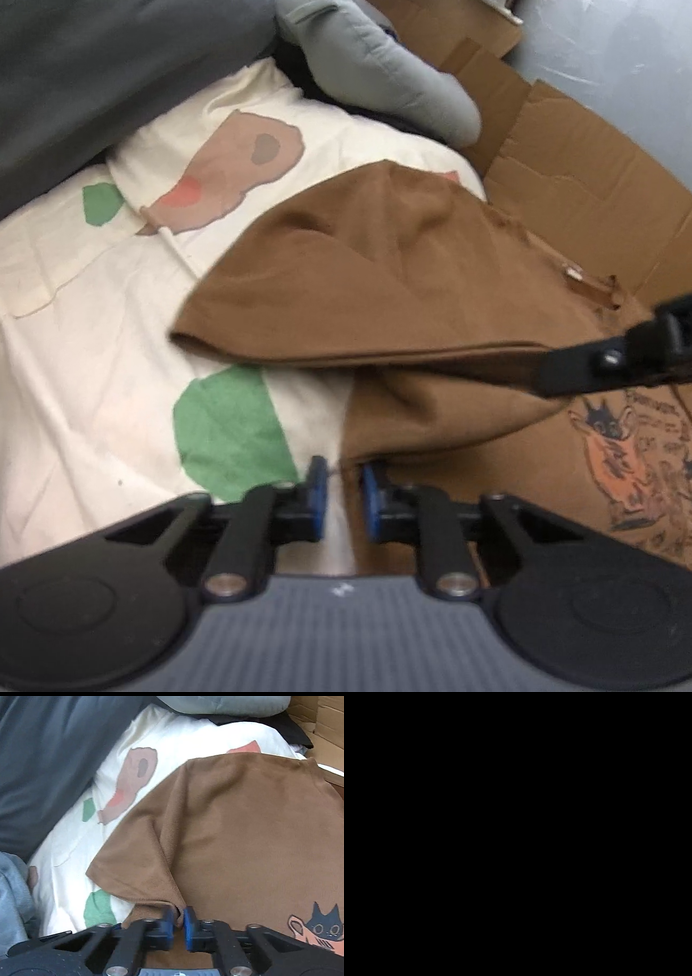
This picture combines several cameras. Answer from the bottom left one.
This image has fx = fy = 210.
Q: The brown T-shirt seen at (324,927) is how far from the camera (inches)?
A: Its depth is about 6 in.
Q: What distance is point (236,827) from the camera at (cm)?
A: I'd estimate 24 cm.
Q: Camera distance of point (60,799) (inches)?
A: Approximately 15 in.
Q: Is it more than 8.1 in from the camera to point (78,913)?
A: yes
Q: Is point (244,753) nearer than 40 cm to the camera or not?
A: yes
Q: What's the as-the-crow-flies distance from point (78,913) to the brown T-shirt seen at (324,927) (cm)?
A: The distance is about 31 cm.
